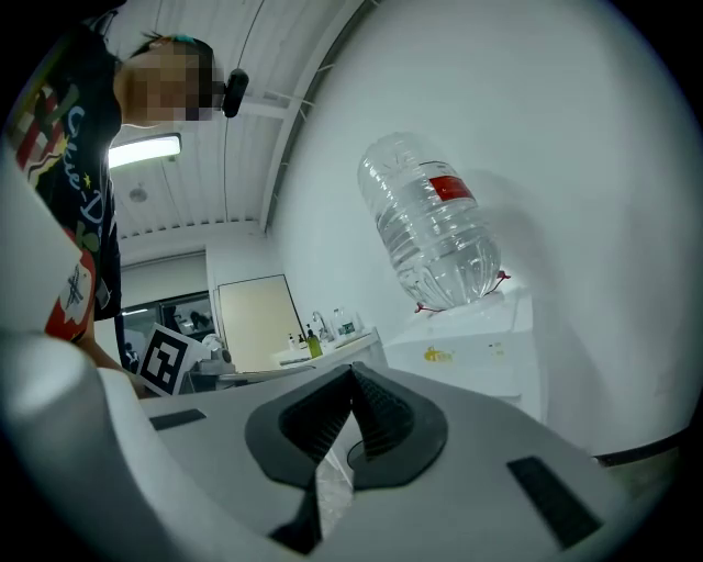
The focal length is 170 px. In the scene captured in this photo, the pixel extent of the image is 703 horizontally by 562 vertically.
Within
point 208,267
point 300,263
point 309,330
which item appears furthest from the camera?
point 208,267

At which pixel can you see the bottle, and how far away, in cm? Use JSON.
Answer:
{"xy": [434, 225], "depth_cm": 27.7}

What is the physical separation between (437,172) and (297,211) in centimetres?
158.7

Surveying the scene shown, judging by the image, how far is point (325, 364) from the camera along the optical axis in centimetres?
69.1

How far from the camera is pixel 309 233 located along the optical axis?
1.420 m

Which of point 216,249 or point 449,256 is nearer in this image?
point 449,256

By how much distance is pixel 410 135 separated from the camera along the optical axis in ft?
1.072

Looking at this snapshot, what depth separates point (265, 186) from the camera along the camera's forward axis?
1975 millimetres

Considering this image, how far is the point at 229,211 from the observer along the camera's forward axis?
2.101m

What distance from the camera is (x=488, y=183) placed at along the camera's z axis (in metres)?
0.373

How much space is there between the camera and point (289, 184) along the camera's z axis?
1687 mm

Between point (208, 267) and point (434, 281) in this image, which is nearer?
point (434, 281)

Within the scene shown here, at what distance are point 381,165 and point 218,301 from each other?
7.652 feet

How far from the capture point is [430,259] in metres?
0.293

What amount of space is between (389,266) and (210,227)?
2.953m

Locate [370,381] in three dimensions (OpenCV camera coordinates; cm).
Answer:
(1.0, 5.5, 8.2)

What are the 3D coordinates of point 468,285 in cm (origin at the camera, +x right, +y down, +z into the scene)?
(21.8, 1.0, 27.5)

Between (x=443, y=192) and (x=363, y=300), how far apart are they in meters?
0.750
